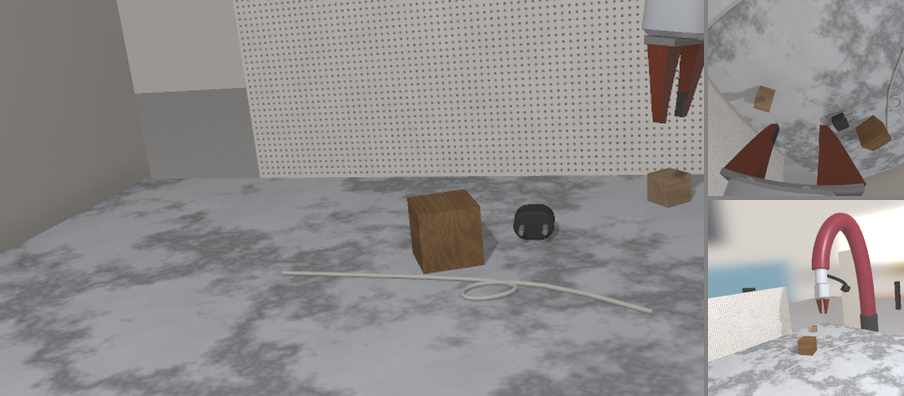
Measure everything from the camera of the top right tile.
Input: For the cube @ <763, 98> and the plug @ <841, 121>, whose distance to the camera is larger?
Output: plug
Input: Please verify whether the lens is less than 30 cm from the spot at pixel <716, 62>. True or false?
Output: True.
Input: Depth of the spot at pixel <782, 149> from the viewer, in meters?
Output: 0.330
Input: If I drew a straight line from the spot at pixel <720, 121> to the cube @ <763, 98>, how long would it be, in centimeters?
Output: 47.9
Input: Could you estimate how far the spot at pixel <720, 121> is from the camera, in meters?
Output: 0.527
